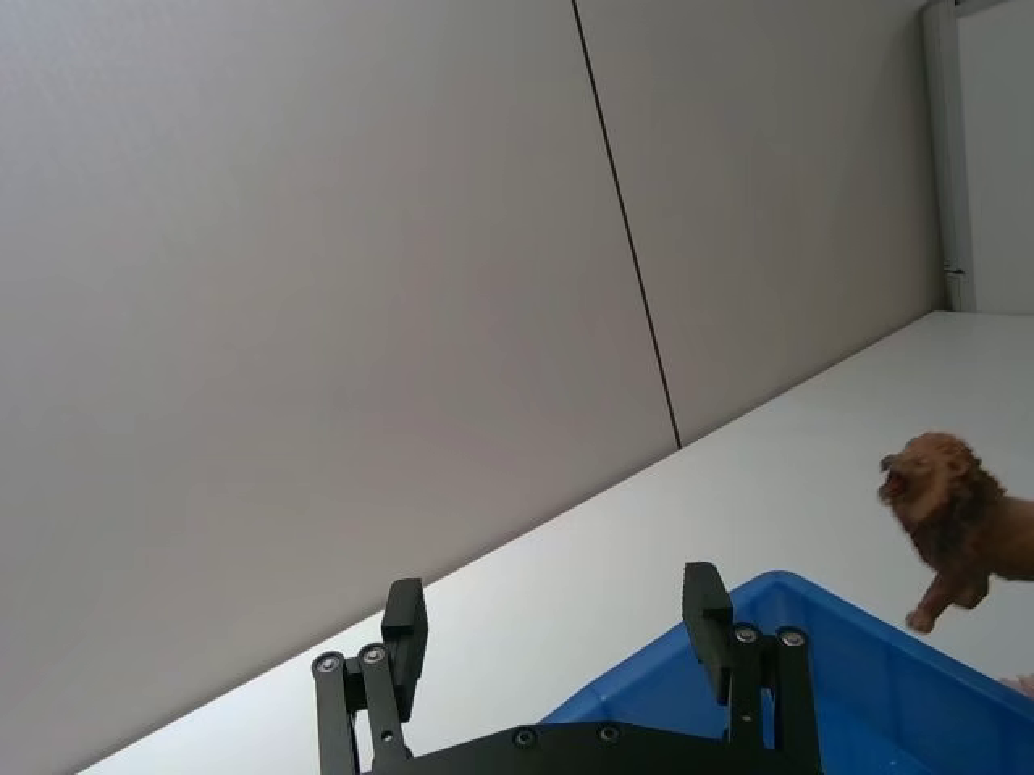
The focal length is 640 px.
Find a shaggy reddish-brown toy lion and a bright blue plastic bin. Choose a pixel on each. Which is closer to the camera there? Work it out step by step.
Shaggy reddish-brown toy lion: at (971, 532), depth: about 21.3 cm
Bright blue plastic bin: at (902, 709), depth: about 28.7 cm
Depths: 21.3 < 28.7
Closer to the camera: shaggy reddish-brown toy lion
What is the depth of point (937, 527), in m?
0.215
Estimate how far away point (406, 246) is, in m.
0.503
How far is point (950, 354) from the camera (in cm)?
67.0
